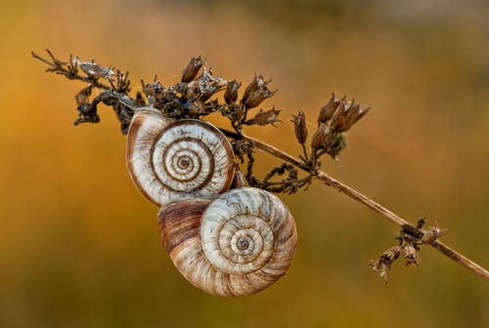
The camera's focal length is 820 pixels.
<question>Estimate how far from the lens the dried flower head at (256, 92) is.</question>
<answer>0.098 m</answer>
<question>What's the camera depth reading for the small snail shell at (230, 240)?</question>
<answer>0.098 m</answer>
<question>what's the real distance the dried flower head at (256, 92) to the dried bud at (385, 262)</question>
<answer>0.025 m</answer>
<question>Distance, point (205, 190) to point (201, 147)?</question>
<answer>0.006 m</answer>
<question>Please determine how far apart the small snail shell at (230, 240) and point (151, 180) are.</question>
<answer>0.012 m</answer>
